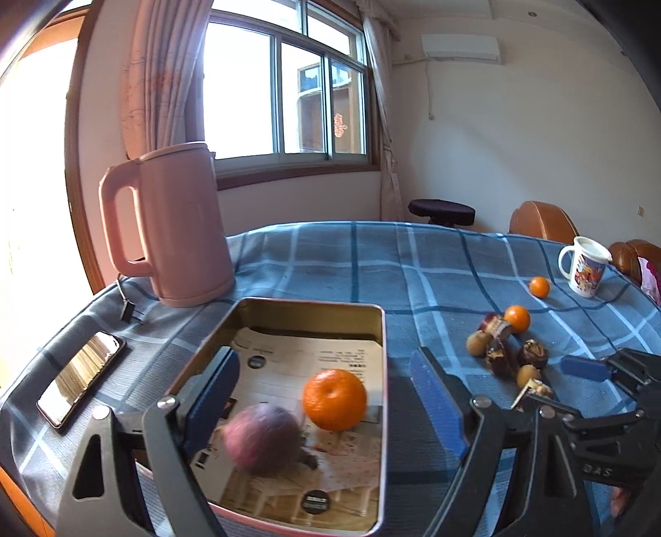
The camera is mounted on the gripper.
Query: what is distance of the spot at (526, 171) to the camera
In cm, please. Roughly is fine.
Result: 158 cm
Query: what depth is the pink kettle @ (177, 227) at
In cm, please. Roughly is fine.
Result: 30 cm
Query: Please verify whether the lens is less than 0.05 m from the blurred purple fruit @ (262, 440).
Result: no
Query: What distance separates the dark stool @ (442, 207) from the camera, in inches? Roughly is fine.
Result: 74 in
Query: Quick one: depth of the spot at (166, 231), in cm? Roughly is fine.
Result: 29 cm
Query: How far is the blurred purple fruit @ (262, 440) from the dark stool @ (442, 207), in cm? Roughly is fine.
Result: 216 cm
